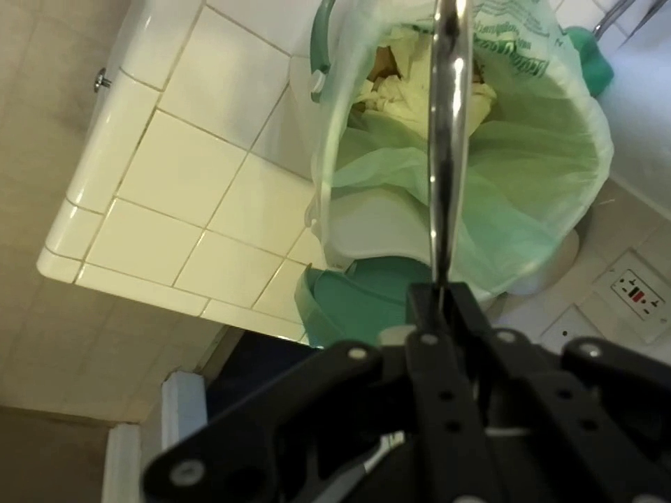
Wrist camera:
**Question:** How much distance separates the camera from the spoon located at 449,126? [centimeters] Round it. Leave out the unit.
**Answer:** 15

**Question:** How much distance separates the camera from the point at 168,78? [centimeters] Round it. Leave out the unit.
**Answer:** 51

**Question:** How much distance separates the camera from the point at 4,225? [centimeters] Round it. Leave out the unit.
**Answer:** 159

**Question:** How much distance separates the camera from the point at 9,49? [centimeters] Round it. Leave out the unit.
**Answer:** 132

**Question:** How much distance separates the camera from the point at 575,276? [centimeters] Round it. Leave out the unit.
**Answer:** 74

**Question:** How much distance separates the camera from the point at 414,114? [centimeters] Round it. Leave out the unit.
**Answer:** 55

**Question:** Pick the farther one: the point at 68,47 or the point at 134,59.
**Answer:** point at 68,47

